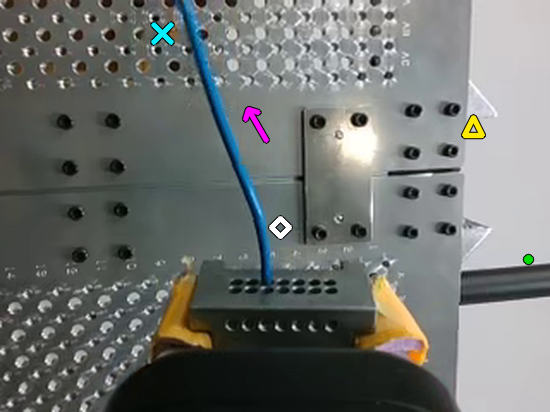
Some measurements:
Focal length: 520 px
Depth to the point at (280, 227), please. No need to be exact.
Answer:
roughly 38 centimetres
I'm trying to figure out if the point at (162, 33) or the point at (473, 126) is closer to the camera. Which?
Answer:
the point at (162, 33)
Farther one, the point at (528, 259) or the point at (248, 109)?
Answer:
the point at (528, 259)
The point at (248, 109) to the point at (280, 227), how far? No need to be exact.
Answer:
roughly 9 centimetres
